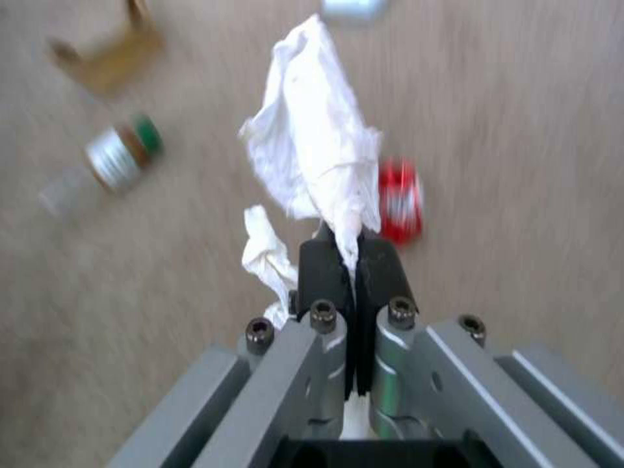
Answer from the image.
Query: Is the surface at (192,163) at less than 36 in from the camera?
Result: yes
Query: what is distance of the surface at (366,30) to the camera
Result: 19.7 in
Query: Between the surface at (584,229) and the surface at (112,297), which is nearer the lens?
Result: the surface at (584,229)
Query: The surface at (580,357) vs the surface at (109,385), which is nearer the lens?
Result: the surface at (580,357)
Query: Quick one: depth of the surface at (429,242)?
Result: 14.9 in
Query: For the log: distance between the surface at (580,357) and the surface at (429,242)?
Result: 6.5 in
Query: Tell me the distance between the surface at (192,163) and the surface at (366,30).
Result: 12.4 in
